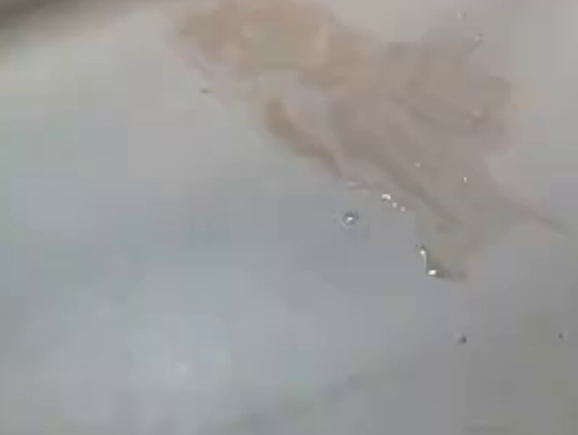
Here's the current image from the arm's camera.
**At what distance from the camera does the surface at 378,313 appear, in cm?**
50.9 cm.

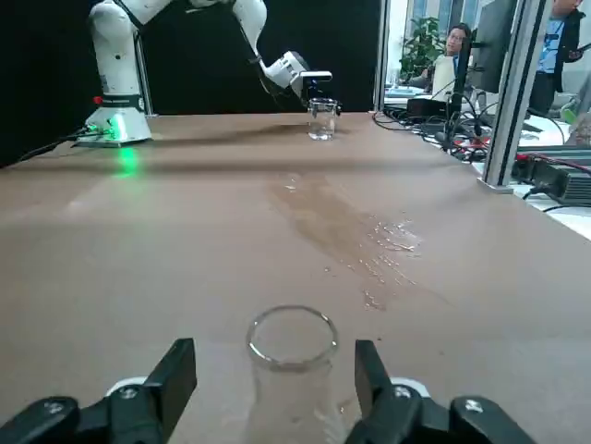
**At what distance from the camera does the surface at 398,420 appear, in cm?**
8.8 cm.

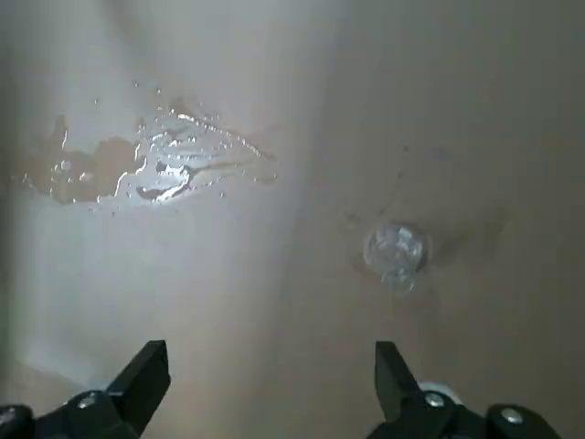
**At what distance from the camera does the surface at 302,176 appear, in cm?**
55.2 cm.

